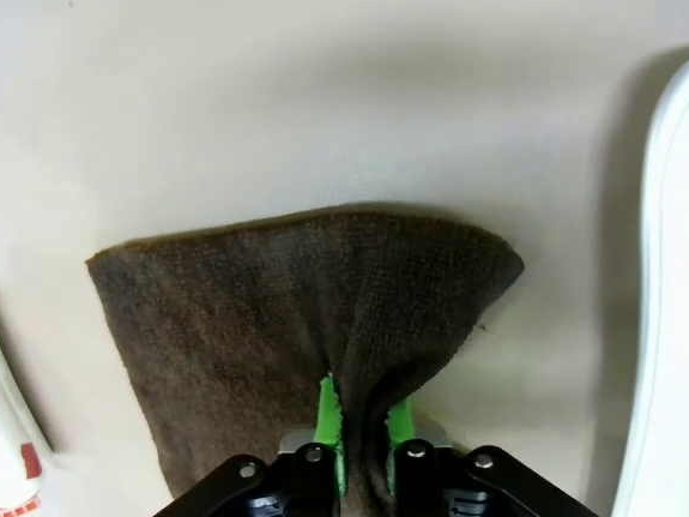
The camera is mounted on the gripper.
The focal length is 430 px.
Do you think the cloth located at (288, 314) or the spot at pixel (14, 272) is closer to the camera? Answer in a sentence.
From the camera's viewpoint, the closer of the cloth located at (288, 314) and the spot at pixel (14, 272) is the cloth located at (288, 314).
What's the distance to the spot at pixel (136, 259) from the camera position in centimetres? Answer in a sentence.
From the look of it, the spot at pixel (136, 259) is 15.5 cm from the camera.
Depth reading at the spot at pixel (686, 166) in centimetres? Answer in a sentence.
The camera's distance to the spot at pixel (686, 166) comes out to 11.1 cm.
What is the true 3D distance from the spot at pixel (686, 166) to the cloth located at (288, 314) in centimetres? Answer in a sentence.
The vector from the spot at pixel (686, 166) to the cloth located at (288, 314) has a length of 14.4 cm.
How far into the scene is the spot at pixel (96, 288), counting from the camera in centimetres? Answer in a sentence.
Along the camera's viewing axis, the spot at pixel (96, 288) is 16.4 cm out.
